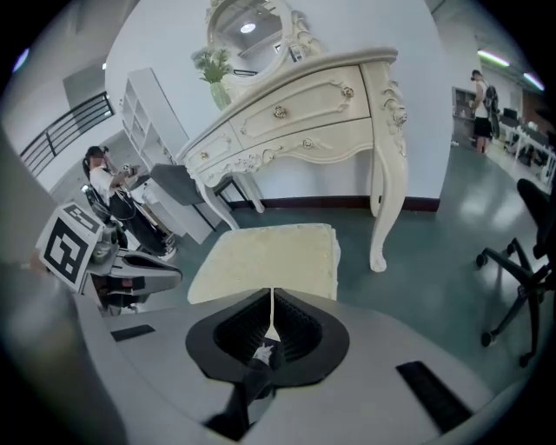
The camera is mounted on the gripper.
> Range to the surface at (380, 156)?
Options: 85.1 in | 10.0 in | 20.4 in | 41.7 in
10.0 in
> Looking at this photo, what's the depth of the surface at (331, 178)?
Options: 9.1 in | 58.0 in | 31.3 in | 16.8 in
31.3 in
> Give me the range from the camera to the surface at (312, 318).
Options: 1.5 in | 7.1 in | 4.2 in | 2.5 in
2.5 in
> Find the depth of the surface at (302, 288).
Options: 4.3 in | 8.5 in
8.5 in
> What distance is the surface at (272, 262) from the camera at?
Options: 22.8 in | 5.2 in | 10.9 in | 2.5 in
10.9 in
